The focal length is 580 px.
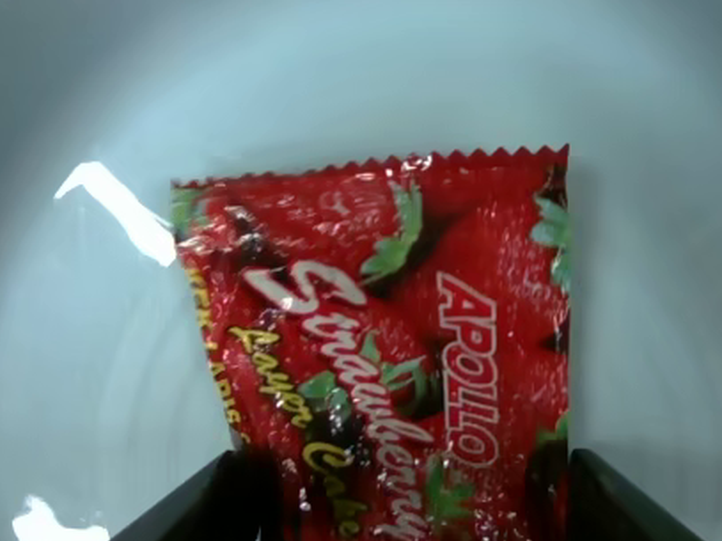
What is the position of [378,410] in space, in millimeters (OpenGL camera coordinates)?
(3, -21, -84)

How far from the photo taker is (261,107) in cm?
9.2

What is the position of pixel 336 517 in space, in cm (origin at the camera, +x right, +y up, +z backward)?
(-0.4, -3.8, -8.8)

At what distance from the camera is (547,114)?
0.090m

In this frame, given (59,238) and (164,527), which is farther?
(59,238)

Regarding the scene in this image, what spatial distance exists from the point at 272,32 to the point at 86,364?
63mm

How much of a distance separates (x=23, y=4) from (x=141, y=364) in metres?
0.056

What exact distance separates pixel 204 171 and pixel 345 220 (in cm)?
2.8

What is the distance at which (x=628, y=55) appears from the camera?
8.4 centimetres

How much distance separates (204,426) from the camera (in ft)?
0.339

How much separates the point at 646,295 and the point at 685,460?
3.2cm

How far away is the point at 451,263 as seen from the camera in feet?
0.258

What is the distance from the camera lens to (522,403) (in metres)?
0.082

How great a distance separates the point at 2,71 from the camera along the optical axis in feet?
0.270

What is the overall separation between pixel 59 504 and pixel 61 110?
6.8cm

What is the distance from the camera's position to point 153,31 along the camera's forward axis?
3.35 inches

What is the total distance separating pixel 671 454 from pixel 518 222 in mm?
56

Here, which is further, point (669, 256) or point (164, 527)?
point (669, 256)

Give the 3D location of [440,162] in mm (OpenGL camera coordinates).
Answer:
(11, 15, -79)

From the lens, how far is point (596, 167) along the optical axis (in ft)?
0.298
